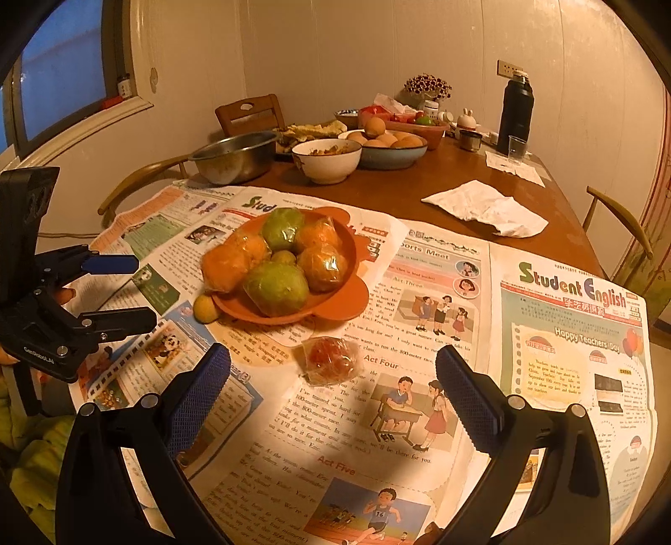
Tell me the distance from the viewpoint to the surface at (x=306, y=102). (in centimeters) 110.3 centimeters from the camera.
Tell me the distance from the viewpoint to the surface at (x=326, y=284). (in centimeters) 20.1 centimeters from the camera.
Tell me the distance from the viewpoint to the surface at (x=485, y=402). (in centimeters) 6.5 centimeters from the camera.
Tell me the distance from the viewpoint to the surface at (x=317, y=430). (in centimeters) 13.8 centimeters from the camera.
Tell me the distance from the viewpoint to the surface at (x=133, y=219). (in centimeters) 38.1 centimeters from the camera.
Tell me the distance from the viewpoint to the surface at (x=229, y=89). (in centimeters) 104.4 centimeters from the camera.
